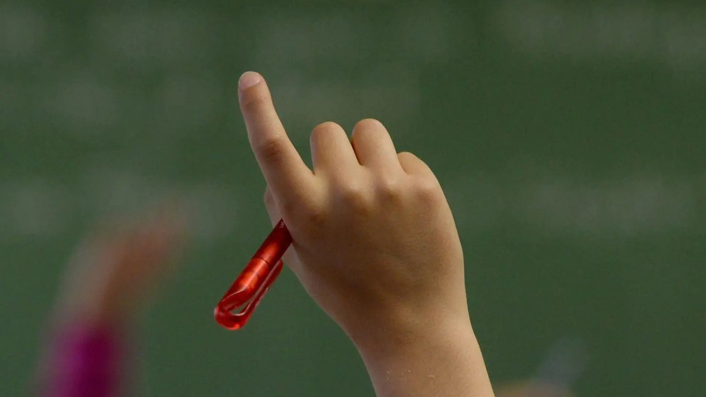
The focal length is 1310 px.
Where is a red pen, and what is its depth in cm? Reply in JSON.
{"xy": [254, 279], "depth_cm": 62.6}
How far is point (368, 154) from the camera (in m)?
0.650
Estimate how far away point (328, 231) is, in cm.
61.8
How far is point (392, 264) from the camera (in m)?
0.635
